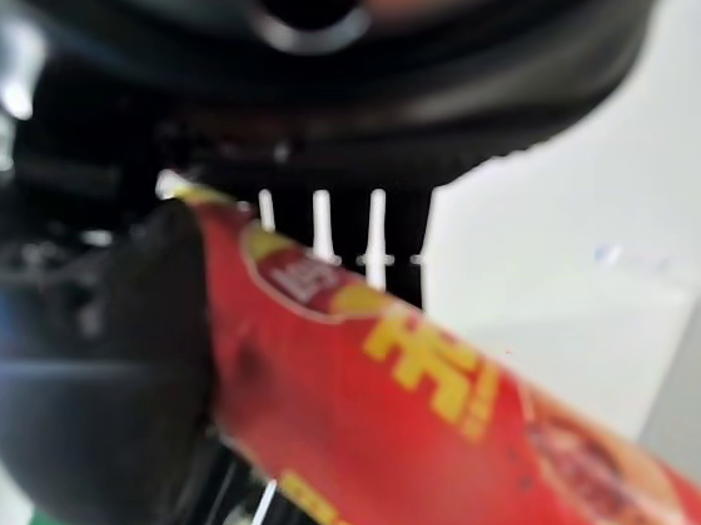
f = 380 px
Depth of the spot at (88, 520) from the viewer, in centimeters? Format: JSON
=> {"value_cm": 5}
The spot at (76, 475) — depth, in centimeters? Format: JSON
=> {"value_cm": 5}
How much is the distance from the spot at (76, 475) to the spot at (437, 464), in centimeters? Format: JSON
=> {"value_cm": 5}
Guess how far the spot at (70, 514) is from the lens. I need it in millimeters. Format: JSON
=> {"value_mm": 53}
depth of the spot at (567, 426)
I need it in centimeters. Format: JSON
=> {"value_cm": 7}
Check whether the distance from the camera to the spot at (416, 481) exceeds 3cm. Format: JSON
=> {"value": true}
